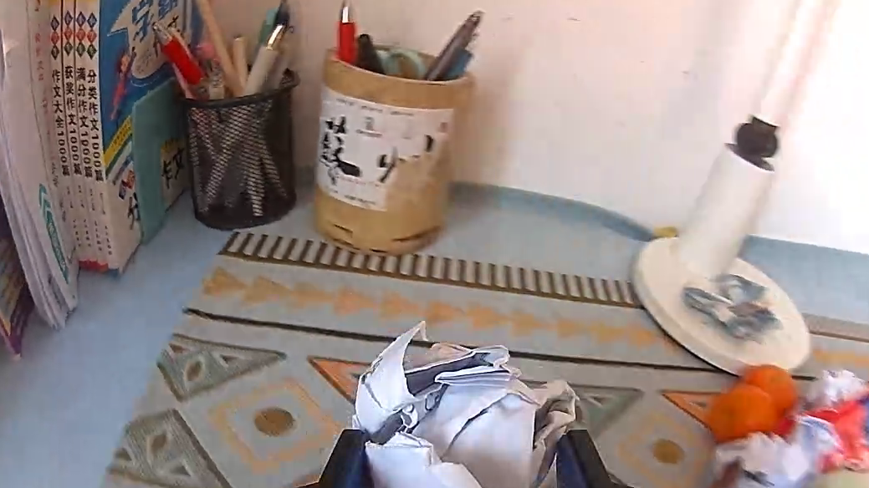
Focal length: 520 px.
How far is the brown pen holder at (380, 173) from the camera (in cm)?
33.4
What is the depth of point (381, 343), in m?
0.283
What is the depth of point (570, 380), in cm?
28.8
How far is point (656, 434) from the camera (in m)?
0.268
